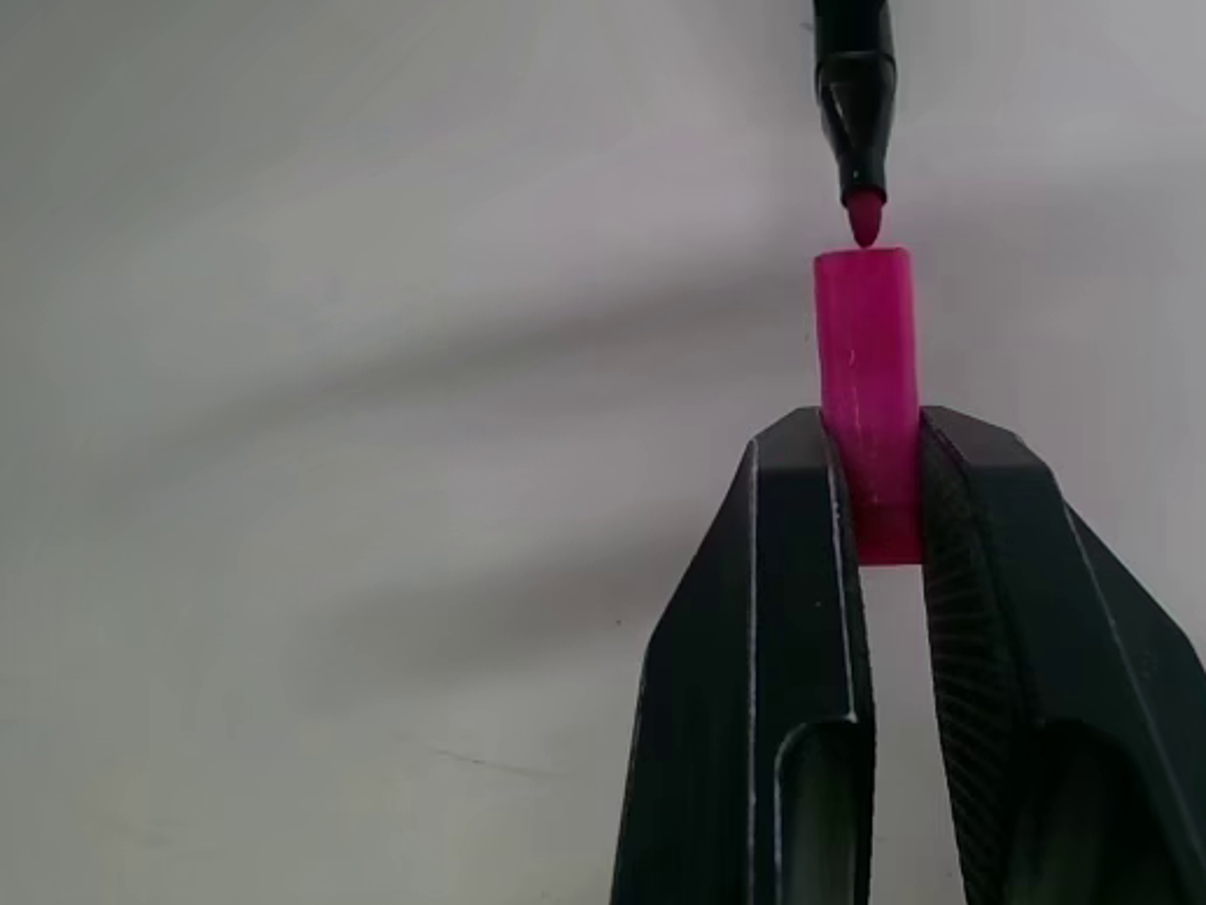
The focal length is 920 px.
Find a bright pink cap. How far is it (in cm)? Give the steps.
Pixel: (866, 376)
Endpoints: (861, 248), (880, 563)
Size in pixels = sqrt((880 - 861)^2 + (563 - 248)^2) = 316 px
True size ≈ 3.3 cm
Depth = focal length * true size / size in pixels = 920 * 3.3 / 316 = 9.6 cm
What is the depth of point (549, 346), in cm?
16.4
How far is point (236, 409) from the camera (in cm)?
14.8
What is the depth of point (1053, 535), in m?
0.069
